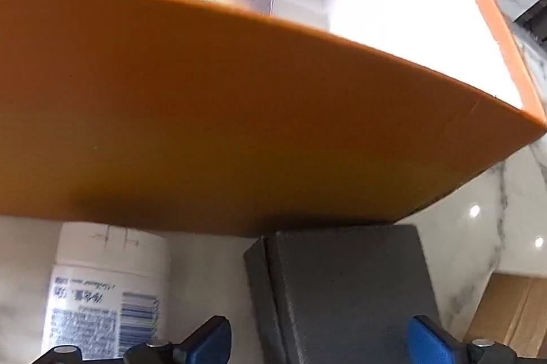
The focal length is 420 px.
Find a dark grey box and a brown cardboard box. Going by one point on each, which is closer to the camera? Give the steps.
Dark grey box: pixel (344, 316), depth ≈ 14.3 cm
Brown cardboard box: pixel (525, 310), depth ≈ 16.6 cm
Comparison: 14.3 < 16.6
Closer: dark grey box
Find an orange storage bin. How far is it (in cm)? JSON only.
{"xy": [152, 118], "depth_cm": 8.6}
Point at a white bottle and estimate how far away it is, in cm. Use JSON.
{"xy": [106, 293], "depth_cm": 10.9}
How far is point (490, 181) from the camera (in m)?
0.270
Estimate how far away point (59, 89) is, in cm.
7.0
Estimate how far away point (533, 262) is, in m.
0.265
